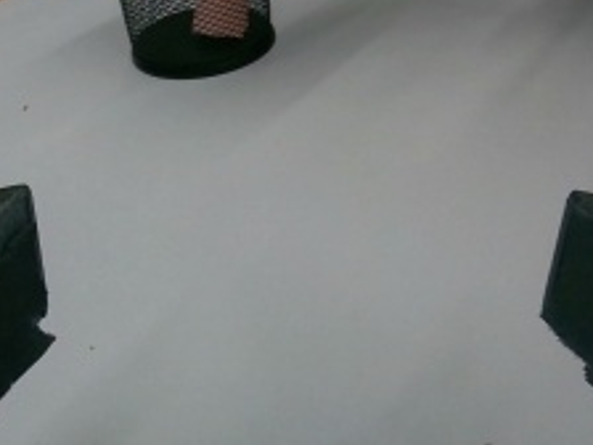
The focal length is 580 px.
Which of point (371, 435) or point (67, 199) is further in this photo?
point (67, 199)

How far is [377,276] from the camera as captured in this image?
186mm

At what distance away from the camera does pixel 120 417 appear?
150 millimetres

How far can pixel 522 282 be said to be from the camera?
18.1cm

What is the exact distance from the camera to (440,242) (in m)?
0.197

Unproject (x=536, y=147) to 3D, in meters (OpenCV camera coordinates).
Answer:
(0.094, -0.030, 0.236)

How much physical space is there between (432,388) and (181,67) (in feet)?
0.713

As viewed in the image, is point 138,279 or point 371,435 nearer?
point 371,435

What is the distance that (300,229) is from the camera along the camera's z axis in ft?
0.674

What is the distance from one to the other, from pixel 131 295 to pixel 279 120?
0.116 m

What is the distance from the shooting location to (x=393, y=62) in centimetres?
30.1

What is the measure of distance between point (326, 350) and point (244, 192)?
3.29 inches

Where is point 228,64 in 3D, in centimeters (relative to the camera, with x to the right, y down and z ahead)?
(-3.6, -8.3, 30.4)

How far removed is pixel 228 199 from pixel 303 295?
5.9 cm

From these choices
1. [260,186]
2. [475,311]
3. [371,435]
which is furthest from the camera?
[260,186]

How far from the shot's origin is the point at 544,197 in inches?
8.32

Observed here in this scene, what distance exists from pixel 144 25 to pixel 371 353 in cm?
22.6

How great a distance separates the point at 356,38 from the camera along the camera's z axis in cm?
32.7

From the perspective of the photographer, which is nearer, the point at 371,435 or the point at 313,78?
the point at 371,435

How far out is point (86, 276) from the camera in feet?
0.635

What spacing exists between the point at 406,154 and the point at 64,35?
0.253 meters

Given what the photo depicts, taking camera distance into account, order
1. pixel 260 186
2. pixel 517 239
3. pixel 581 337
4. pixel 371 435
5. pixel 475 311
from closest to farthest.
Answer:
pixel 581 337 → pixel 371 435 → pixel 475 311 → pixel 517 239 → pixel 260 186

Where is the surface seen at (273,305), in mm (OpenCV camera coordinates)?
(-7, 26, 178)
